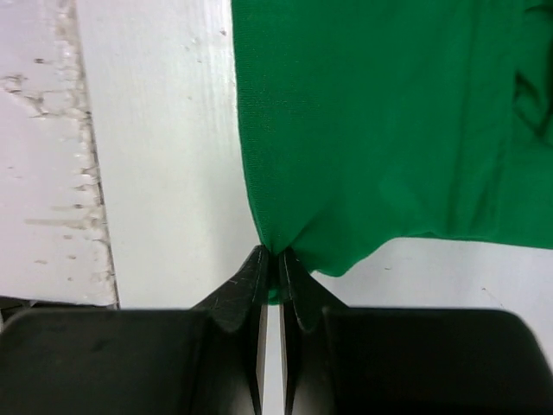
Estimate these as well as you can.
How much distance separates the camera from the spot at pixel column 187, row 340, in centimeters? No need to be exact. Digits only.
4
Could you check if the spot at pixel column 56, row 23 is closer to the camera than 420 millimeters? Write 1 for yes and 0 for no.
1
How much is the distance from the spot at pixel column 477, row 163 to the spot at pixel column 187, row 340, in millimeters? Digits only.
219
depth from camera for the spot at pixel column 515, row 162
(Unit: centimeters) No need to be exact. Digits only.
21
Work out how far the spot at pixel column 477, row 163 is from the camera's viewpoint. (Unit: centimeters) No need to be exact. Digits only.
21
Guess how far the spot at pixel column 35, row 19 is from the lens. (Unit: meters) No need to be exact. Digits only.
0.24
